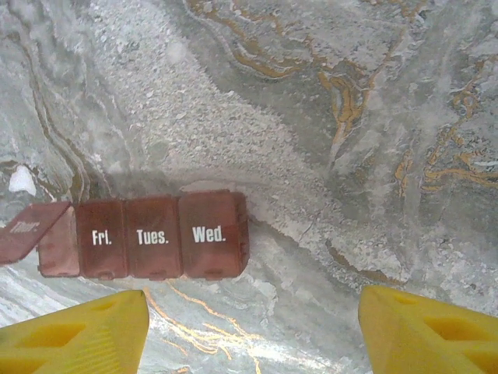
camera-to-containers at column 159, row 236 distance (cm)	14.3
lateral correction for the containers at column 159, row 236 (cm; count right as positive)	-4.3
